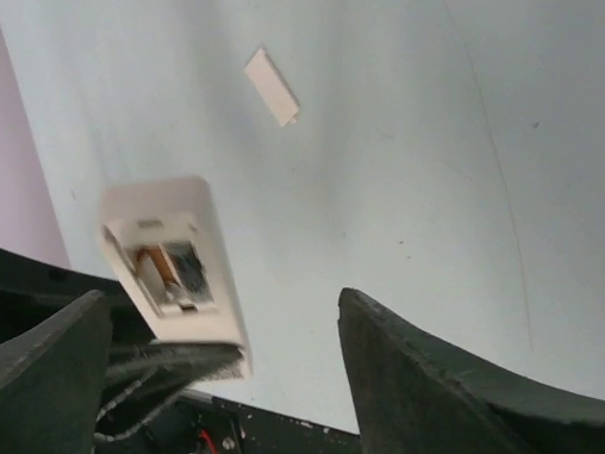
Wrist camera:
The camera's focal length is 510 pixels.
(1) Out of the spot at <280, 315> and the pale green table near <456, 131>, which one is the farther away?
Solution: The spot at <280, 315>.
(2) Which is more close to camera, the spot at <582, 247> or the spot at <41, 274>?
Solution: The spot at <41, 274>.
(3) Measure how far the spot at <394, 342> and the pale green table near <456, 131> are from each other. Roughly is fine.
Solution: About 25 centimetres.
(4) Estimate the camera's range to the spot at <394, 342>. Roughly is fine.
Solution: About 10 centimetres.
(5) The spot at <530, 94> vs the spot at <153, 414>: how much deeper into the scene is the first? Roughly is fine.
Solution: About 6 centimetres.
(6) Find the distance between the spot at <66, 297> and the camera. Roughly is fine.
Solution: About 21 centimetres.
